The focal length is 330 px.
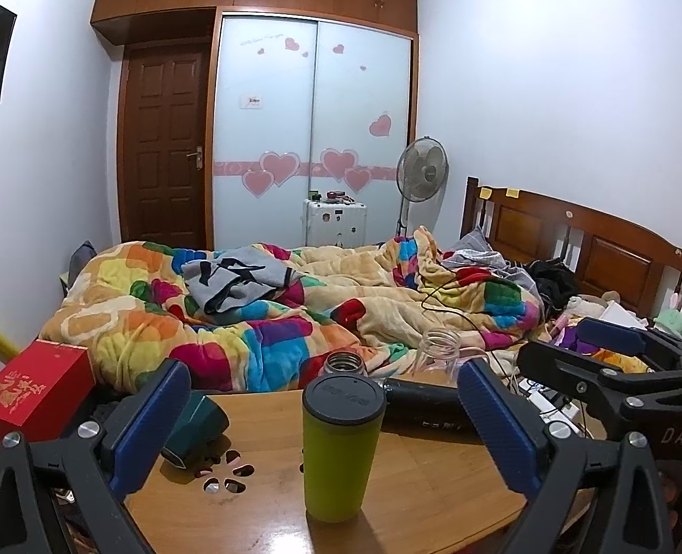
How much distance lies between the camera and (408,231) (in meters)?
2.512

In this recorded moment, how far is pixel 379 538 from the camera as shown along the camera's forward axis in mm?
260

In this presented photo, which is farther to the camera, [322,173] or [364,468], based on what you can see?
[322,173]

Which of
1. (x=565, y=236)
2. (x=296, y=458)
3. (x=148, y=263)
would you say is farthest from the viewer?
(x=565, y=236)

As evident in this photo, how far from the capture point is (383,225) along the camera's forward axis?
254.5 cm

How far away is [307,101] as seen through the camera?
6.752 ft

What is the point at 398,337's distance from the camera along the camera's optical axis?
0.833 m

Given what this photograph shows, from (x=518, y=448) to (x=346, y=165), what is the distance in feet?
7.852

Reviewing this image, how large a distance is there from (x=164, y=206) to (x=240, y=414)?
104.15 inches

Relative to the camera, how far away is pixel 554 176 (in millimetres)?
1223

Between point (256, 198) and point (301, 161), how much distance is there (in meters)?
0.420

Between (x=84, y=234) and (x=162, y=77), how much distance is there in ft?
4.896

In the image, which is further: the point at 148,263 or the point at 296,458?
the point at 148,263

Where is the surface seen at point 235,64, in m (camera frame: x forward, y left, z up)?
(1.810, 0.712, 1.470)

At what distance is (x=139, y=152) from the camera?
2.276 m

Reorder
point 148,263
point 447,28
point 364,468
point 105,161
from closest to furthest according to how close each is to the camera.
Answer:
point 364,468
point 148,263
point 447,28
point 105,161

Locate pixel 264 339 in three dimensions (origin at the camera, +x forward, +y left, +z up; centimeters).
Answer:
(69.7, 16.8, -13.9)

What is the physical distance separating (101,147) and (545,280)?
10.243ft

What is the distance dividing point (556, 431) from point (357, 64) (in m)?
2.555

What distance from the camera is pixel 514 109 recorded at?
4.523 feet

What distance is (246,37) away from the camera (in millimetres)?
1751

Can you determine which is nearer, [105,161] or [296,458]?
[296,458]

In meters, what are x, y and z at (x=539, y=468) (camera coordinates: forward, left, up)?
(0.066, -0.056, -0.053)
